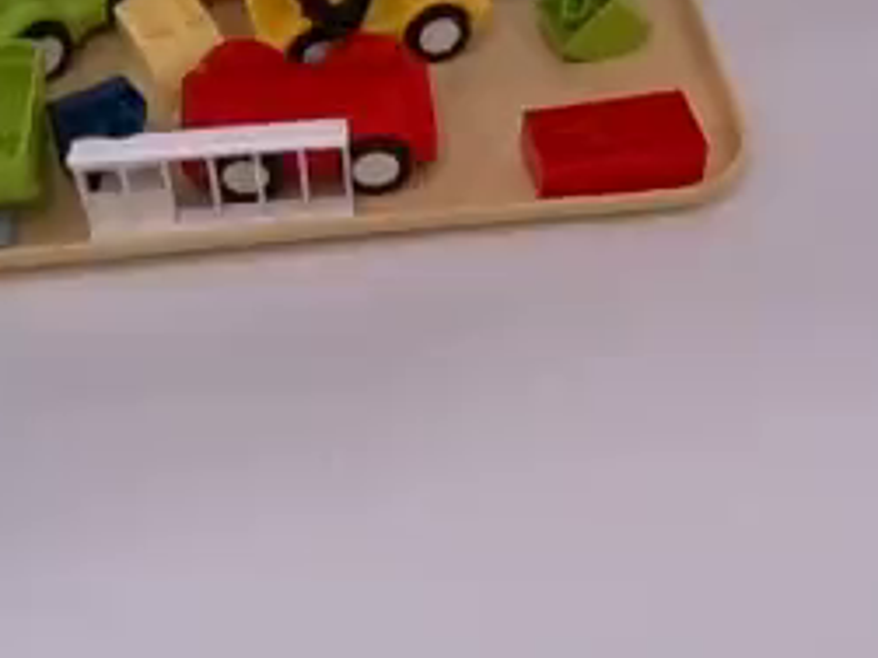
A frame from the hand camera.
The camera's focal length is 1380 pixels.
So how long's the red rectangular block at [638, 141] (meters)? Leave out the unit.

0.066

